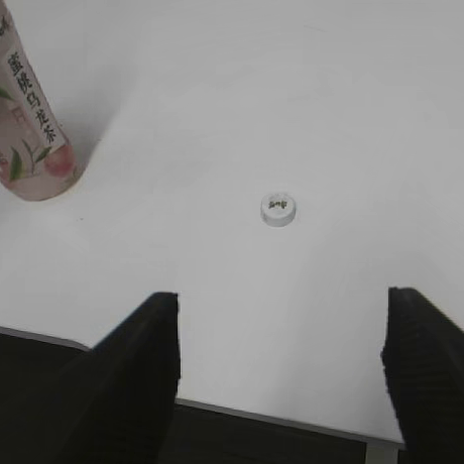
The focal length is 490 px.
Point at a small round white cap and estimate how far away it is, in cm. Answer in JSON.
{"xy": [279, 211], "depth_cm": 41.8}
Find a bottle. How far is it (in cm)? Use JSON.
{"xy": [15, 112], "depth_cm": 36.7}
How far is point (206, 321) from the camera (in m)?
0.368
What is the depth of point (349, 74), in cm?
54.1
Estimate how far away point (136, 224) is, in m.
0.418
